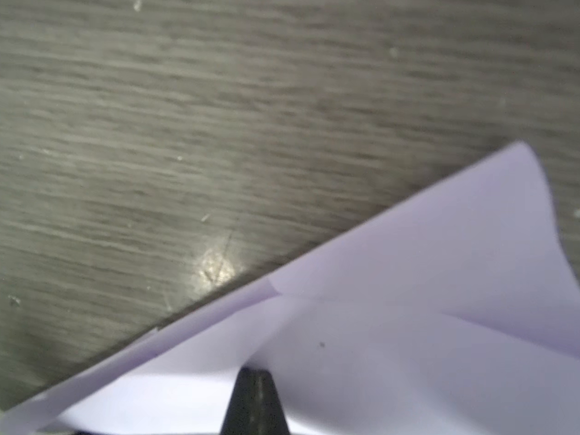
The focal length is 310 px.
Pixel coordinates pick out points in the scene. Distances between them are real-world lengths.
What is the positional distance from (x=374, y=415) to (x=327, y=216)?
0.058 metres

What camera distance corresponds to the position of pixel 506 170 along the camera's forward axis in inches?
2.65

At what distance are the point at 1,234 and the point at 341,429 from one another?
0.118 m

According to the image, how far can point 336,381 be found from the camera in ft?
0.292

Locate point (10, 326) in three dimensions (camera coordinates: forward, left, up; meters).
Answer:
(0.101, 0.099, -0.036)

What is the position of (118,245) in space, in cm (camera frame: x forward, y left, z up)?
(8.4, 4.9, -0.8)

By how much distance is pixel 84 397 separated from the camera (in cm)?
10.5

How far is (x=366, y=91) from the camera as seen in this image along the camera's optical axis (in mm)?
65

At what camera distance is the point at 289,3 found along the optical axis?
0.060 m

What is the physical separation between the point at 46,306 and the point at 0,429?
7.9 centimetres

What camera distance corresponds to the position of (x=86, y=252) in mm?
86

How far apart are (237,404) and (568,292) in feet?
0.261

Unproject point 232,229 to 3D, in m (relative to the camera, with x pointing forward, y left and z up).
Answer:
(0.079, 0.015, -0.003)

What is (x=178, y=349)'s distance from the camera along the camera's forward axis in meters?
0.092

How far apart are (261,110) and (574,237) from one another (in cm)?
7.1

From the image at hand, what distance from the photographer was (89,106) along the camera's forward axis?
0.233 feet

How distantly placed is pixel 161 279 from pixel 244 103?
52mm

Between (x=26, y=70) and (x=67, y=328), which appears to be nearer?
(x=26, y=70)

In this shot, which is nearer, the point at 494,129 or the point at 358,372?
the point at 494,129

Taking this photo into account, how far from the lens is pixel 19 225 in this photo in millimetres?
86

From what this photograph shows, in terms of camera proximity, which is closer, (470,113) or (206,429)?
(470,113)
